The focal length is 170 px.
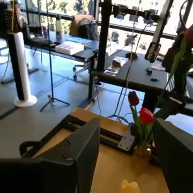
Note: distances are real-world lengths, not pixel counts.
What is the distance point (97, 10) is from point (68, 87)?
1.591 metres

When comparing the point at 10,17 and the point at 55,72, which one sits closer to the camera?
the point at 10,17

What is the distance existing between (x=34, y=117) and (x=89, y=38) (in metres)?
1.648

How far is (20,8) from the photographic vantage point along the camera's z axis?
88.69 inches

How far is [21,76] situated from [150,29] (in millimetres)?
2275

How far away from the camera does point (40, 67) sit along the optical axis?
3.742 metres

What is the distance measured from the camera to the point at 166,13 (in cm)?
89.0

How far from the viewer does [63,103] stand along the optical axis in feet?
8.606

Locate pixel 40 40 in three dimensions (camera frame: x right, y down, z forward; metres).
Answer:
(-0.741, -0.753, 2.385)

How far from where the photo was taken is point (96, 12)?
10.926 ft

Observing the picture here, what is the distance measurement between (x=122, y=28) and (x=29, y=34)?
1.714m

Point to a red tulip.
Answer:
[192, 29]

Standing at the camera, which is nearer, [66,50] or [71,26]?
[66,50]

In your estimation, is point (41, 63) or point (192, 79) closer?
point (192, 79)

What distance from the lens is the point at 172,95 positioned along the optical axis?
2.318 feet

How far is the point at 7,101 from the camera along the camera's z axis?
253.8cm

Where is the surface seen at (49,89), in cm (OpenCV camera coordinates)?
(-78.2, -12.1, 297.6)

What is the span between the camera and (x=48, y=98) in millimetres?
2701
